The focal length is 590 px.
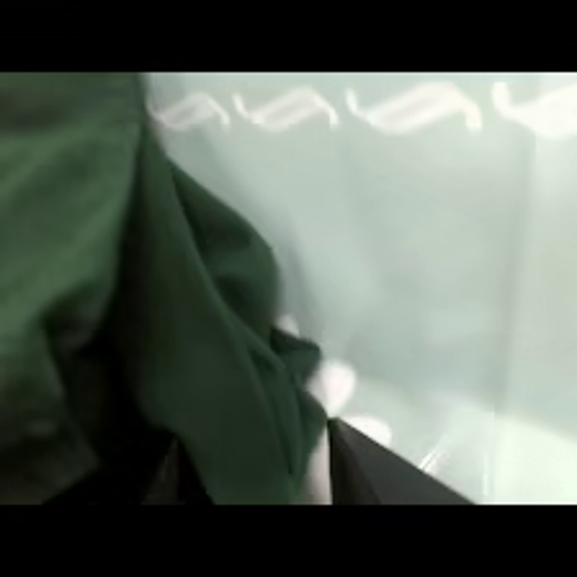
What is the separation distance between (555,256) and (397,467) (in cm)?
6.3

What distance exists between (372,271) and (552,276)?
45 millimetres

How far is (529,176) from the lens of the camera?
13.1 cm

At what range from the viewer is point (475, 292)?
0.485 ft

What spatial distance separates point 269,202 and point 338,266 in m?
0.029

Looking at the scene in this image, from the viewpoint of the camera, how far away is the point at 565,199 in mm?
129

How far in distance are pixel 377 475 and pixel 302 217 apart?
0.244ft

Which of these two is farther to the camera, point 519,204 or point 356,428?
point 356,428

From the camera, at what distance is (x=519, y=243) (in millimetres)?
138

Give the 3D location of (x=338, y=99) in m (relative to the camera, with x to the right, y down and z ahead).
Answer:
(0.023, -0.057, 0.153)

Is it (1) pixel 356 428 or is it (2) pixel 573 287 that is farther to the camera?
(1) pixel 356 428

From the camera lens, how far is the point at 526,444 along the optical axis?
15.3 centimetres

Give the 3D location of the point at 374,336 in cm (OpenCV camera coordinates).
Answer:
(3.6, 0.4, 17.0)

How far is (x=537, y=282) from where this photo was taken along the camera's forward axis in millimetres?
138

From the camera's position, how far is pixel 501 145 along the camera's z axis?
133 mm

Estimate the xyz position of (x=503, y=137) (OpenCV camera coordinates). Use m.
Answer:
(0.056, -0.041, 0.132)

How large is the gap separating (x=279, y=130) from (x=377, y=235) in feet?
0.135

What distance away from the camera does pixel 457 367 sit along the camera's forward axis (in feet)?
0.518

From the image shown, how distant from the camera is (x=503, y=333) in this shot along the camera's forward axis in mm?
147
